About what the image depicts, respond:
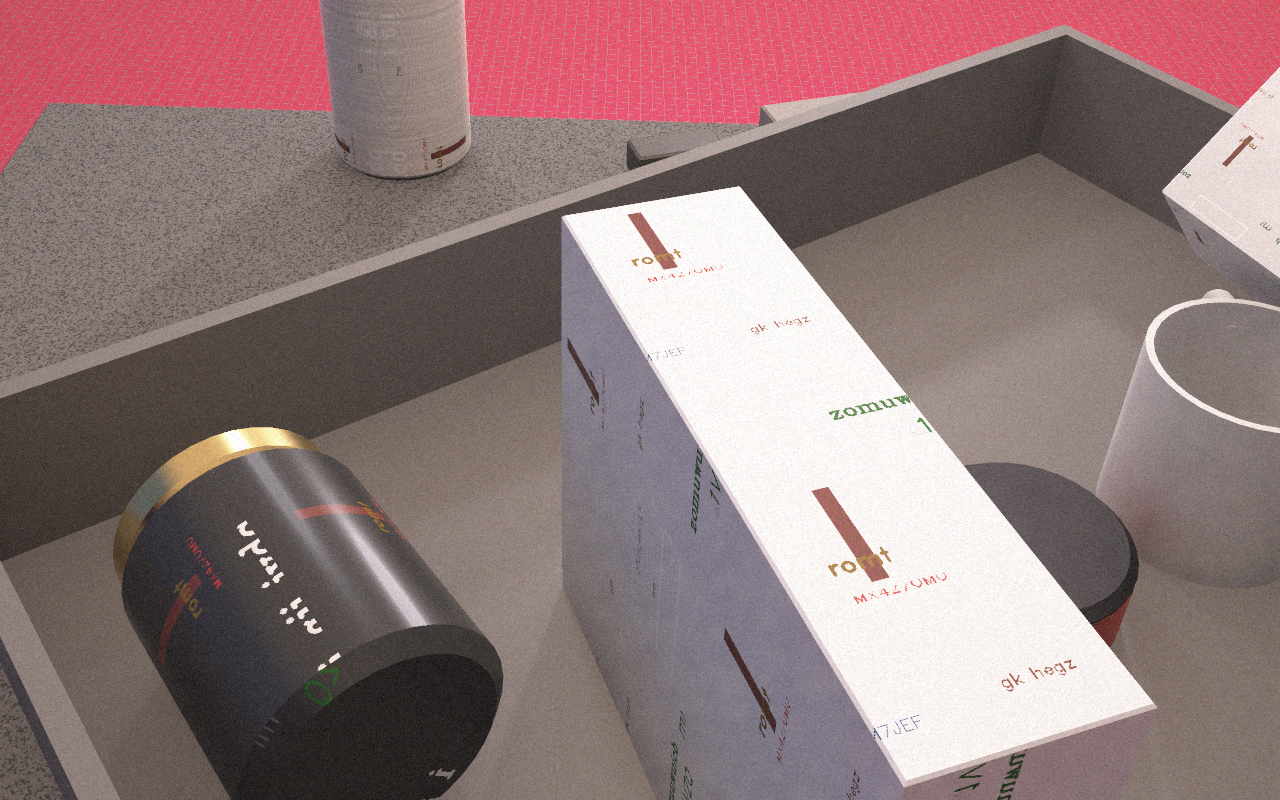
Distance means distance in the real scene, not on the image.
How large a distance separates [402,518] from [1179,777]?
0.980 feet

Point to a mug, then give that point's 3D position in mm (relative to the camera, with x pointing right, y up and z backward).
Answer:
(1198,454), at (203, -20, -510)

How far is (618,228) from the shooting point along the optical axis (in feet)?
1.379

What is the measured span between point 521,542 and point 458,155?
0.960 feet

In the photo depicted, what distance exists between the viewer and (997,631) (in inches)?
11.90

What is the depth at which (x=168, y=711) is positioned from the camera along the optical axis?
480 mm

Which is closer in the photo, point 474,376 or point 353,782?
point 353,782

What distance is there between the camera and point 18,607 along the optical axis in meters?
0.419

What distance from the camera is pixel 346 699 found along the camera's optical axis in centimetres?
39.2

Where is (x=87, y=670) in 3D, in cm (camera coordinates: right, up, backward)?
(-19.4, -9.5, -49.2)

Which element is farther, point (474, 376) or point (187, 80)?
point (187, 80)

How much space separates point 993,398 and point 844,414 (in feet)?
0.949

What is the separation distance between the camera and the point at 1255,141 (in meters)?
0.548

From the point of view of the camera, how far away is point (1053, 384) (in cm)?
63.5

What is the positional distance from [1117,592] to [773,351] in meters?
0.192

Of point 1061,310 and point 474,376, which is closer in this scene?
point 474,376

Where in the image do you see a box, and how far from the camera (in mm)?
(800, 544), 321 mm

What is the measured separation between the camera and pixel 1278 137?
1.784 ft

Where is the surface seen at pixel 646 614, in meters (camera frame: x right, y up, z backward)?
(0.002, -0.065, -0.424)
